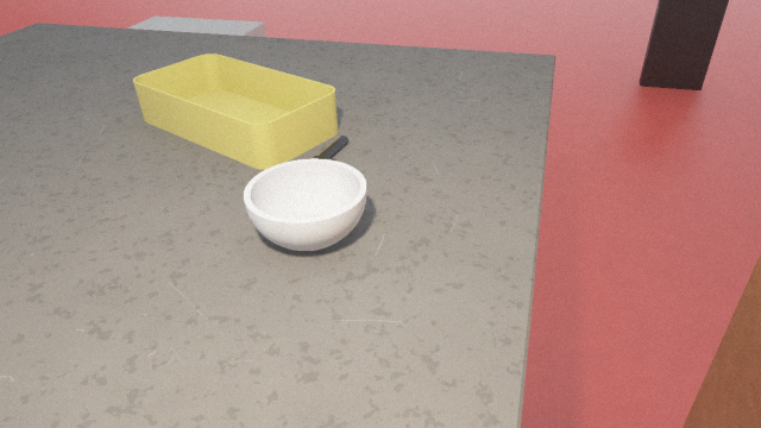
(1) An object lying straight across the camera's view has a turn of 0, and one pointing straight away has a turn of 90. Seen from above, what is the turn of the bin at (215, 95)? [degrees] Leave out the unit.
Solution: 38
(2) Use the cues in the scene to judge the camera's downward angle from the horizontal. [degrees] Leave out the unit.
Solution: 34
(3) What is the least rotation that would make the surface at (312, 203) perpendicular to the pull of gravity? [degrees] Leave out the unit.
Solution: 46
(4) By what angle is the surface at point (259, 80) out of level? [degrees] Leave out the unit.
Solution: 90
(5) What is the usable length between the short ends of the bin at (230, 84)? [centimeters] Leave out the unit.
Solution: 19.7
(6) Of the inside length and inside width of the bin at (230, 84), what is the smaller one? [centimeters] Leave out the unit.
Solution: 10.2
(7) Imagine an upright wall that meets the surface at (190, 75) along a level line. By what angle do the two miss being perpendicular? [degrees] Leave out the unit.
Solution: 90
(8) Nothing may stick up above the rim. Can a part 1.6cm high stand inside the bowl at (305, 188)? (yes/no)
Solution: Yes
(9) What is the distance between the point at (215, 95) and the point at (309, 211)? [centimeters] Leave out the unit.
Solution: 28.1
